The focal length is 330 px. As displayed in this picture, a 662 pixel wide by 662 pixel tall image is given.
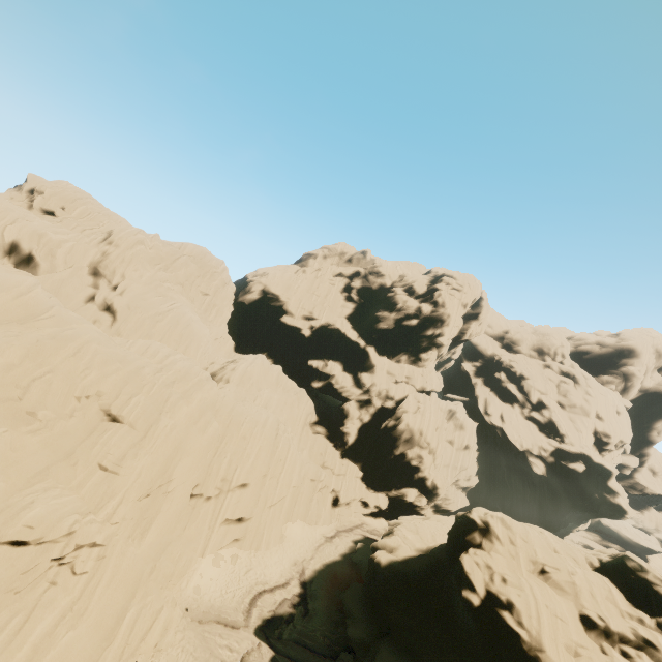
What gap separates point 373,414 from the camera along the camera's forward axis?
4416cm

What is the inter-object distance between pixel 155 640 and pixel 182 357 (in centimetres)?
1885

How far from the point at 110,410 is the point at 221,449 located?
947 cm

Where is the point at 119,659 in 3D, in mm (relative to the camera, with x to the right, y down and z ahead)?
(-9751, 15139, 15258)

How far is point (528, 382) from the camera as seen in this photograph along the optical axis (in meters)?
58.1

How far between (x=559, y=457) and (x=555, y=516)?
804cm

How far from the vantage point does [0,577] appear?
12906mm

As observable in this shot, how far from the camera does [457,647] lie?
62.1ft

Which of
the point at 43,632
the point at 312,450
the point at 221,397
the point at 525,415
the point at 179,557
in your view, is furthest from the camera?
the point at 525,415

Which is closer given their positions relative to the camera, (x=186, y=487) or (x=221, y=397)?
(x=186, y=487)

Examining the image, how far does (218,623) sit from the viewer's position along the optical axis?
64.2 feet

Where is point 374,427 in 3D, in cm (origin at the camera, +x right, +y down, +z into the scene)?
(577, 1270, 4347)

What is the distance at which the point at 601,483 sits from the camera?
45.2 metres

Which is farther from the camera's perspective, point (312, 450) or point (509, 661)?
point (312, 450)

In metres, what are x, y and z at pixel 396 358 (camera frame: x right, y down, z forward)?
(9.85, 4.11, 49.66)

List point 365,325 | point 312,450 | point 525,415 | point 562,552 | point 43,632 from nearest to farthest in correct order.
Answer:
point 43,632 → point 562,552 → point 312,450 → point 365,325 → point 525,415

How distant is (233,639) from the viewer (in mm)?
18797

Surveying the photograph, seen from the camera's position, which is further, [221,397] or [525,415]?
[525,415]

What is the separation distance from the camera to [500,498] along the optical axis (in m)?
47.8

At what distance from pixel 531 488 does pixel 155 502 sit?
2004 inches

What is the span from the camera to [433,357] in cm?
4978

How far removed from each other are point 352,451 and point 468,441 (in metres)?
18.3

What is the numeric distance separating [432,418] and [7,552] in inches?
1613
